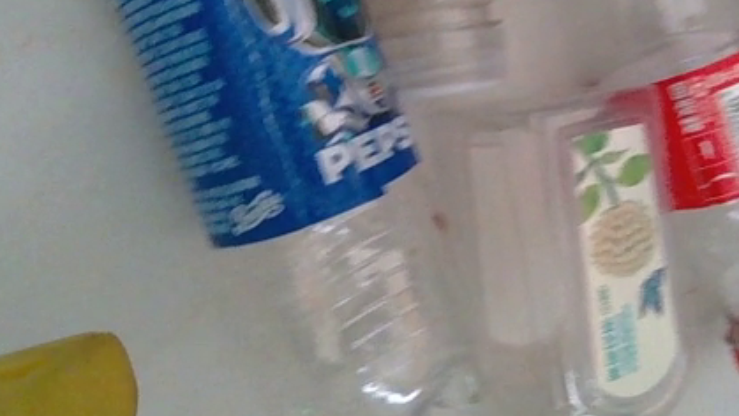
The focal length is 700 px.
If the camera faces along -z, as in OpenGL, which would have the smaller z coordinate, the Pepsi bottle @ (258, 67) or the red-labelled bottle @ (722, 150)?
the red-labelled bottle

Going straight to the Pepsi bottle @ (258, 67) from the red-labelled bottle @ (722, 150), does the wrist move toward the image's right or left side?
left

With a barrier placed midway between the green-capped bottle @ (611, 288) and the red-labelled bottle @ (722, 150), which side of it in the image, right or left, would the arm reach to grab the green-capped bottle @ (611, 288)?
left

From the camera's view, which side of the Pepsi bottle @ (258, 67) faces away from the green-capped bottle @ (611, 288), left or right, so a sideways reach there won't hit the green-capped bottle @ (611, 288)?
left

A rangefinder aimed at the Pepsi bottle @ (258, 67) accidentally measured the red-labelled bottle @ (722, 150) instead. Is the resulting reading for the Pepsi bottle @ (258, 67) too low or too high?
too high

